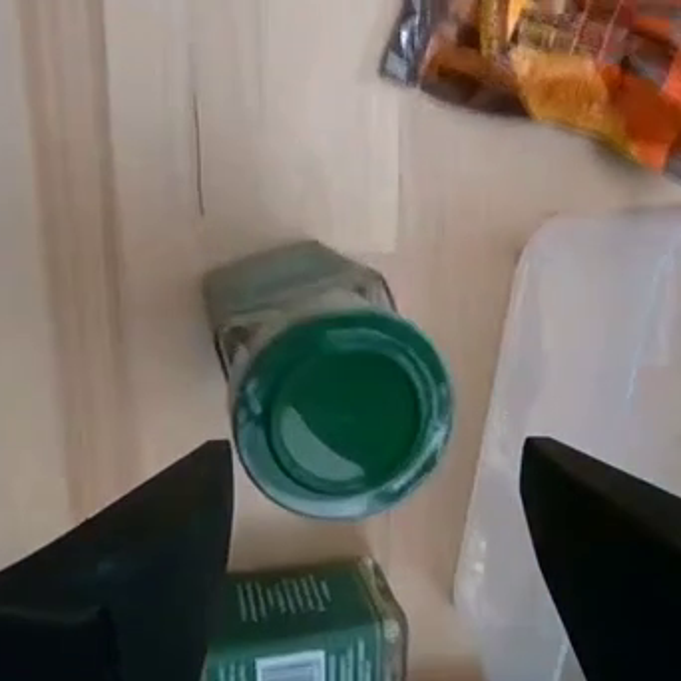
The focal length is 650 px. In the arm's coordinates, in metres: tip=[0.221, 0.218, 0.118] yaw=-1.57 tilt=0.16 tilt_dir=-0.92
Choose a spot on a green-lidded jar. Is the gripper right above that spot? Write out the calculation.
Green-lidded jar: at (337, 407)
Where the gripper would land: (360, 430)
Gap right in the picture ≈ -0.005 m
Gap up in the picture ≈ 0.005 m
Picture right, in the arm's axes = (cos(yaw), sin(yaw)) = (cos(-1.57), sin(-1.57)) = (0.001, -1.000)
Picture up, in the arm's axes = (-sin(yaw), cos(yaw)) = (1.000, 0.001)
Move = gap right × picture right + gap up × picture up = -0.005 × (0.001, -1.000) + 0.005 × (1.000, 0.001) = (0.005, 0.005) m
Target = tip + move = (0.221, 0.218) + (0.005, 0.005) = (0.226, 0.223) m
Length of the move = √(0.005² + 0.005²) = 0.007 m
Lined up (within 0.02 m)? 0.007 < 0.02, so yes
